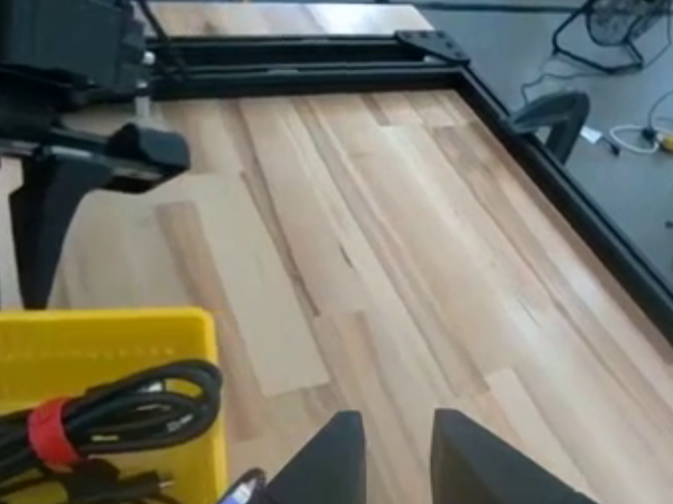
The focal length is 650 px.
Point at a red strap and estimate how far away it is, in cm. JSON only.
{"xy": [47, 431], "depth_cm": 25.6}
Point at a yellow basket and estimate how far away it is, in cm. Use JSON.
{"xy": [11, 359], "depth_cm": 30.4}
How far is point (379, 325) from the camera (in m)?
0.424
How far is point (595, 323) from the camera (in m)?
0.463
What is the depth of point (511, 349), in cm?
43.1
